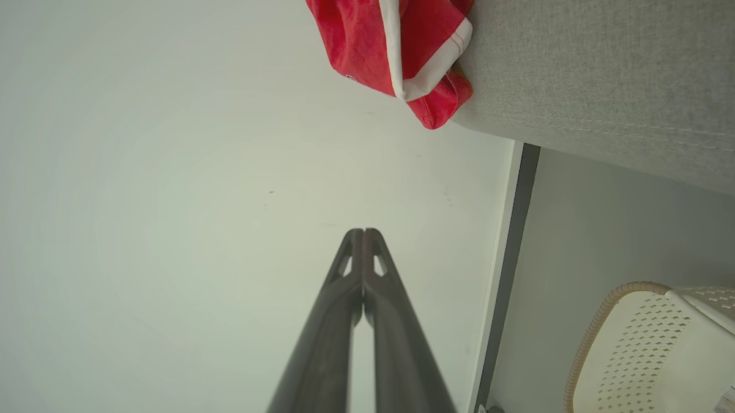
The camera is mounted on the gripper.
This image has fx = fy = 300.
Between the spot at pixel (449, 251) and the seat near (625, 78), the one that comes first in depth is the seat near (625, 78).
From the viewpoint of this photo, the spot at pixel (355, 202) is 660 mm away.
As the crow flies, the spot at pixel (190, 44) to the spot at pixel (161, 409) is 997 mm.
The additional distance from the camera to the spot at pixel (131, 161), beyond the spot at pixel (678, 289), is 286 mm.
